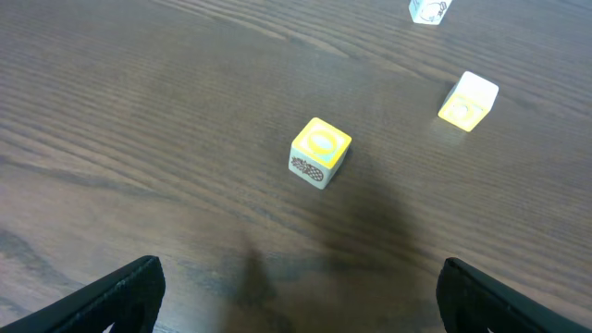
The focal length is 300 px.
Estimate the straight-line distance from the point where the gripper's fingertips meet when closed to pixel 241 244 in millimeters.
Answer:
97

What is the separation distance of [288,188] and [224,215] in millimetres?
46

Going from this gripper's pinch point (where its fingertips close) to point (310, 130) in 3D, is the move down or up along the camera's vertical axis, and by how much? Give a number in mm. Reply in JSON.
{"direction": "up", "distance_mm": 57}

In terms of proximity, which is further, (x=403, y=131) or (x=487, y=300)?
(x=403, y=131)

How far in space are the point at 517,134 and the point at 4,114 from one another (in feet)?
1.32

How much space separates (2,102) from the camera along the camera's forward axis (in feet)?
0.71

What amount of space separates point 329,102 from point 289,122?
0.137 feet

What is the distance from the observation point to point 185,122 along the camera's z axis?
22.6cm

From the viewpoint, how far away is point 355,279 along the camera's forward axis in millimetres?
181

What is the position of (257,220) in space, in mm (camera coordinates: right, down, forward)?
(-26, 34, 193)

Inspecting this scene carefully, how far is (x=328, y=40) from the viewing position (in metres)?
0.29

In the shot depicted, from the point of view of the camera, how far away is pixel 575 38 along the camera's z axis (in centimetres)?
34.1

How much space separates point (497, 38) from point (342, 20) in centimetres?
17.3

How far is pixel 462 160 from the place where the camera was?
236 millimetres

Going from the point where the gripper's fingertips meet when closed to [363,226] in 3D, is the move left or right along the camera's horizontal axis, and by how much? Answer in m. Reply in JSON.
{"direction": "right", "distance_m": 0.044}

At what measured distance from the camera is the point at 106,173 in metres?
0.20

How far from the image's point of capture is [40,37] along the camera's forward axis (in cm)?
25.4

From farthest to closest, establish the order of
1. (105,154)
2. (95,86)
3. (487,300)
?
1. (95,86)
2. (105,154)
3. (487,300)

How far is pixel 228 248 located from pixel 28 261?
0.11 m

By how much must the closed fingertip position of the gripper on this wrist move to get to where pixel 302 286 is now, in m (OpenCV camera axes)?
(0.004, 0.036, 0.081)

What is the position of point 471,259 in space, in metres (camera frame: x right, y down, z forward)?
(0.113, 0.061, 0.195)

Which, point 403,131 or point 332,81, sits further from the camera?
point 332,81

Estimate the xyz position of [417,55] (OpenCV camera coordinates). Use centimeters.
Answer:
(11.8, -11.0, 29.6)

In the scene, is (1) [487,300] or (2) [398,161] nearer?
(1) [487,300]

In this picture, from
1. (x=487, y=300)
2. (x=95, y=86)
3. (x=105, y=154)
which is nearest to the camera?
(x=487, y=300)

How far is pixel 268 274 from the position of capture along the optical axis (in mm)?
178

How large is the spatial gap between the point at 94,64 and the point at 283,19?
175 mm
